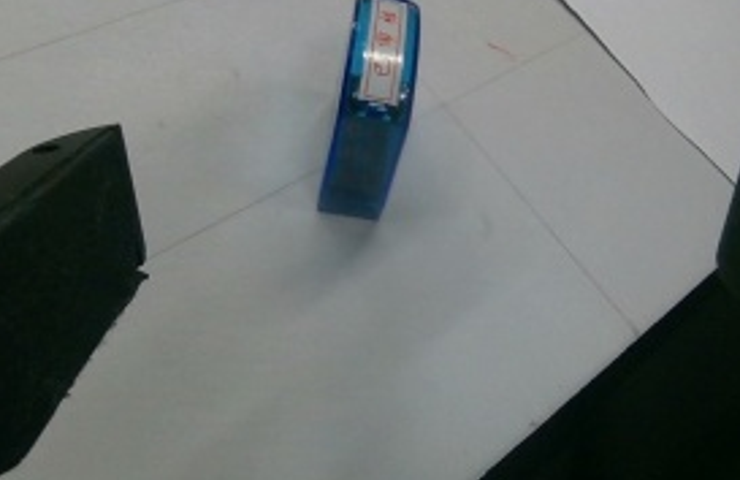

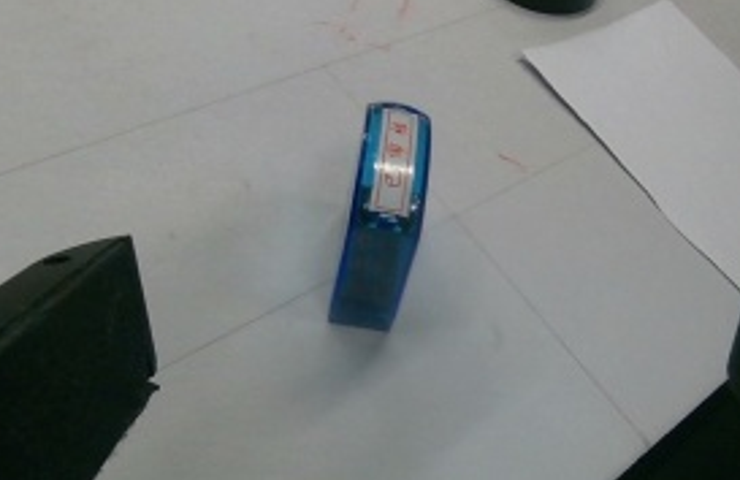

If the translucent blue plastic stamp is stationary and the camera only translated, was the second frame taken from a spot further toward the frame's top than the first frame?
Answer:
Yes.
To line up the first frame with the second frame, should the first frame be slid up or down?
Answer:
Down.
